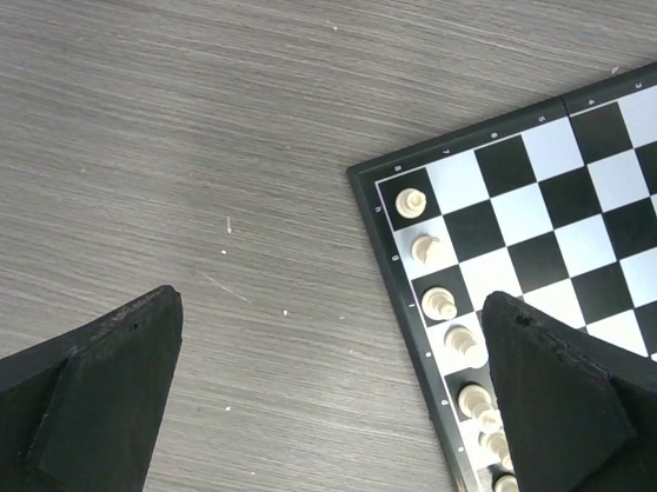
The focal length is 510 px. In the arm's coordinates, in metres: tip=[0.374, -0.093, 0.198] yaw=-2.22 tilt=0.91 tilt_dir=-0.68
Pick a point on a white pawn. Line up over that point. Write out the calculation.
White pawn: at (476, 405)
Where the gripper would land: (323, 276)
Offset right in the image ≈ 0.093 m
Offset up in the image ≈ -0.078 m
Image right, in the arm's axes = (cos(yaw), sin(yaw)) = (cos(-2.22), sin(-2.22)) = (-0.605, -0.797)
Image up, in the arm's axes = (-sin(yaw), cos(yaw)) = (0.797, -0.605)
Move = offset right * image right + offset up * image up = 0.093 * (-0.605, -0.797) + (-0.078) * (0.797, -0.605) = (-0.118, -0.027) m
Goal = tip + move = (0.374, -0.093) + (-0.118, -0.027) = (0.256, -0.120) m
Distance to move = sqrt((-0.118)^2 + (-0.027)^2) = 0.121 m
Lined up to begin with (within 0.02 m)? 0.121 >= 0.02, so no
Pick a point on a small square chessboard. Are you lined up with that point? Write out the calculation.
Small square chessboard: at (624, 203)
Where the gripper would land: (323, 276)
Offset right in the image ≈ 0.187 m
Offset up in the image ≈ 0.046 m
Image right, in the arm's axes = (cos(yaw), sin(yaw)) = (cos(-2.22), sin(-2.22)) = (-0.605, -0.797)
Image up, in the arm's axes = (-sin(yaw), cos(yaw)) = (0.797, -0.605)
Move = offset right * image right + offset up * image up = 0.187 * (-0.605, -0.797) + 0.046 * (0.797, -0.605) = (-0.076, -0.177) m
Goal = tip + move = (0.374, -0.093) + (-0.076, -0.177) = (0.298, -0.270) m
Distance to move = sqrt((-0.076)^2 + (-0.177)^2) = 0.193 m
Lined up (within 0.02 m)? 0.193 >= 0.02, so no
